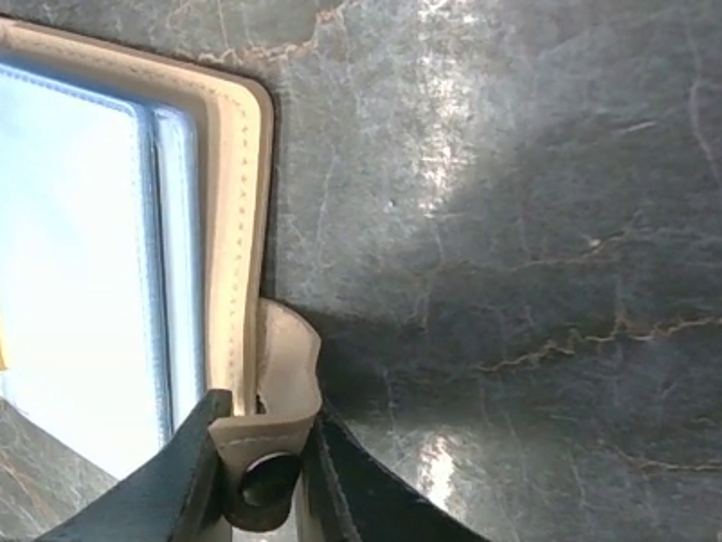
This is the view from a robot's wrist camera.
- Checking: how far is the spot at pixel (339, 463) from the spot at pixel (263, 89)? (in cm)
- 6.0 cm.
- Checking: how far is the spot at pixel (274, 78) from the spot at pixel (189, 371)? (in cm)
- 6.0 cm.
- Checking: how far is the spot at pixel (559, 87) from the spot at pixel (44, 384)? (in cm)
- 13.4 cm.
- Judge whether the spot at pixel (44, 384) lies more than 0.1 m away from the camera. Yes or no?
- Yes.
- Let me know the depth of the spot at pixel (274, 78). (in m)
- 0.124 m.
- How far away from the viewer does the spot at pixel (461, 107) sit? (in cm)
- 11.1 cm.
